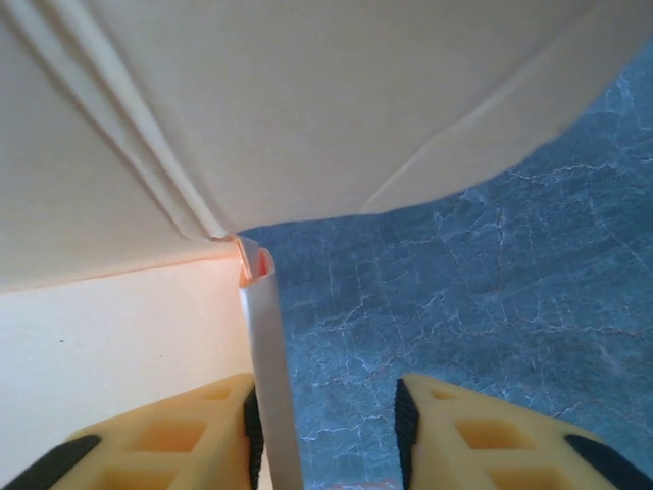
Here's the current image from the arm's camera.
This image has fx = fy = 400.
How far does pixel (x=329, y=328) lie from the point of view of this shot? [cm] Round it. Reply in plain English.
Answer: Roughly 25 cm from the viewpoint.
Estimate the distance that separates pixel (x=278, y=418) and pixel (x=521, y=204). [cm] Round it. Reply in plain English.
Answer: I get 16 cm.
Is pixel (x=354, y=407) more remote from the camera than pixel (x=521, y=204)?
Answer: yes
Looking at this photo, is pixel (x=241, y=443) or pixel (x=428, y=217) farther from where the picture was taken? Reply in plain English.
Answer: That's pixel (x=428, y=217).
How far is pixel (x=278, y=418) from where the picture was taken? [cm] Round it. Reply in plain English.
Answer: The depth is 8 cm.
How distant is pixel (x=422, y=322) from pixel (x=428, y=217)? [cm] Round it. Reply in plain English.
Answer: Around 6 cm.
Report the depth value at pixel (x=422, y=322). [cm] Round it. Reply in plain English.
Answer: About 21 cm from the camera.
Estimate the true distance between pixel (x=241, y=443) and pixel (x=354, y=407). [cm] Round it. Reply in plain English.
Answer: 16 cm or so.
